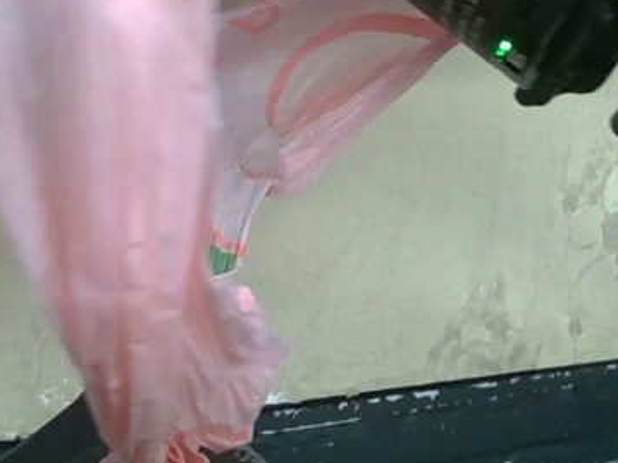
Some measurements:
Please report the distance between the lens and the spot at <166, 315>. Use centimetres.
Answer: About 9.8 centimetres.
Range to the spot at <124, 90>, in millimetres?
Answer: Its depth is about 98 millimetres.
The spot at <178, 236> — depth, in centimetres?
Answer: It's 10.0 centimetres away.
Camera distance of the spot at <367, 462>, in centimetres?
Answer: That's 40.4 centimetres.
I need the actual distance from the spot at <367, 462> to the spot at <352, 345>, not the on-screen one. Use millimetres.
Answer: 63 millimetres or so.
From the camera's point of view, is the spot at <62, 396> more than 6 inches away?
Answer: Yes.
